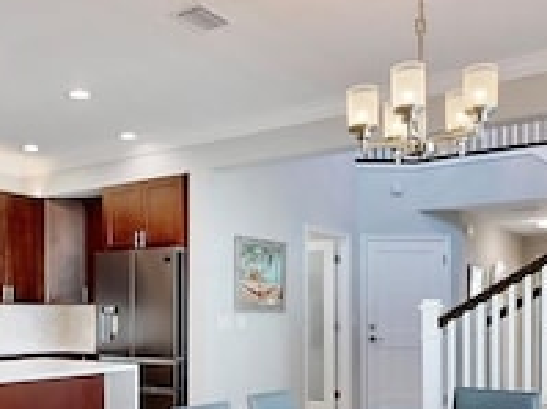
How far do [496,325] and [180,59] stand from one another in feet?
8.63

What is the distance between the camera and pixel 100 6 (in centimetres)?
332

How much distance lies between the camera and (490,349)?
484 centimetres

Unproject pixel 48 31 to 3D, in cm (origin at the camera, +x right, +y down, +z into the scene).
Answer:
(-113, -84, 357)

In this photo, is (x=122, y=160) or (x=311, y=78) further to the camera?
(x=122, y=160)

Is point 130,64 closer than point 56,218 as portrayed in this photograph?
Yes

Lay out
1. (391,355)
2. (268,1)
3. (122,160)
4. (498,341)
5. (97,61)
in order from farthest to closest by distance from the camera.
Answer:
(391,355), (122,160), (498,341), (97,61), (268,1)

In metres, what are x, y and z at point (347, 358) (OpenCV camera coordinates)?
(0.76, 1.69, 7.83)

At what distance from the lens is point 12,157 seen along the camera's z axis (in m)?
6.27

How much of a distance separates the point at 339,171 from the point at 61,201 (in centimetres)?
297

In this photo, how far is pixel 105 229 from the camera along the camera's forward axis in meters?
6.18

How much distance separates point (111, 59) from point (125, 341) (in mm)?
2723

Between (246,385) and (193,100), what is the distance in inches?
100

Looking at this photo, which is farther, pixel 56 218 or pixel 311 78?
pixel 56 218

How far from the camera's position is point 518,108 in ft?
14.0

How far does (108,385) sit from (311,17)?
2.49 metres

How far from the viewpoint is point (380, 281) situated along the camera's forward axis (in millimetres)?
8131

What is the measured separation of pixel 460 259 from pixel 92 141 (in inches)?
184

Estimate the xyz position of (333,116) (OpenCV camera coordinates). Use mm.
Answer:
(351, -543, 4912)

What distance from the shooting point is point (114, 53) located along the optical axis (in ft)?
12.8

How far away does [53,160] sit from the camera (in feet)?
20.9

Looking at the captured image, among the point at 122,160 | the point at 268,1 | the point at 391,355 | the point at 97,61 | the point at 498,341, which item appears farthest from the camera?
the point at 391,355

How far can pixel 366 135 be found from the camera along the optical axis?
9.38 ft
